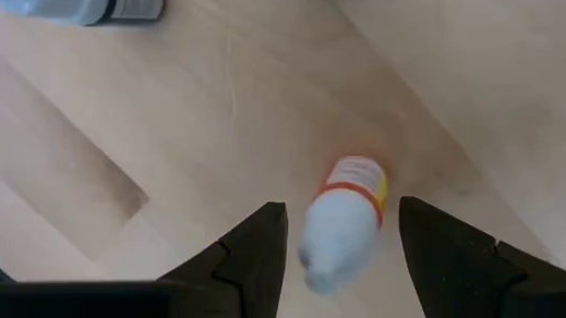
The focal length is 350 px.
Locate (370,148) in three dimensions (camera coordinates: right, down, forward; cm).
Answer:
(2.6, -0.3, 10.4)

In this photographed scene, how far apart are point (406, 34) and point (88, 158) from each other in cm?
11.5

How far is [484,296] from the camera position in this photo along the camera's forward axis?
6.1 centimetres

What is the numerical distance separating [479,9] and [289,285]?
0.352 ft

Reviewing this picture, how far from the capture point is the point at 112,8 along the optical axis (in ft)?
0.280

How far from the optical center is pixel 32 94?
0.128 m

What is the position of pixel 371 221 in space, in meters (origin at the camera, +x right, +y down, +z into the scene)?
(0.022, 0.015, 0.086)

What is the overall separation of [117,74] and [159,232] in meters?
0.058

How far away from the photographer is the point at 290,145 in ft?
0.361

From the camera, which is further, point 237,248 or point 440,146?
point 440,146

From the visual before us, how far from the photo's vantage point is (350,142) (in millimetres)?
104

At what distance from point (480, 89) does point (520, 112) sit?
1.3cm

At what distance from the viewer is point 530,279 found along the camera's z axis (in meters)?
0.055

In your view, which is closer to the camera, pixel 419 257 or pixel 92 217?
pixel 419 257

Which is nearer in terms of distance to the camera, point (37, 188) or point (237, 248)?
point (237, 248)

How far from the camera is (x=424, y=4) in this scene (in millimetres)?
86

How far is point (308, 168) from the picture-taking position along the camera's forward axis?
4.38 inches

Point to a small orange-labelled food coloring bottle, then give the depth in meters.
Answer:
[344, 223], 0.081 meters
